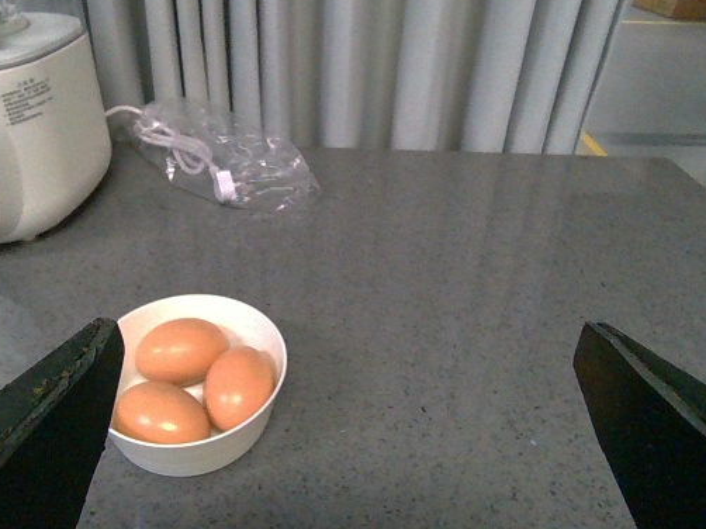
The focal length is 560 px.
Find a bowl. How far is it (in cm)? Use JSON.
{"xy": [194, 453], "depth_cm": 29.3}
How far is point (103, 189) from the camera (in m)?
0.625
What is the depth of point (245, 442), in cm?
31.3
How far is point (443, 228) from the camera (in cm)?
55.9
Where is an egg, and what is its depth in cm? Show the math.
Pixel: (180, 348)
Opposite edges: (135, 353), (222, 353)
Size in pixels = 222 - 135 = 87 px
Actual size ≈ 5.6 cm
Depth = focal length · actual size / size in pixels = 560 · 5.6 / 87 = 36.0 cm
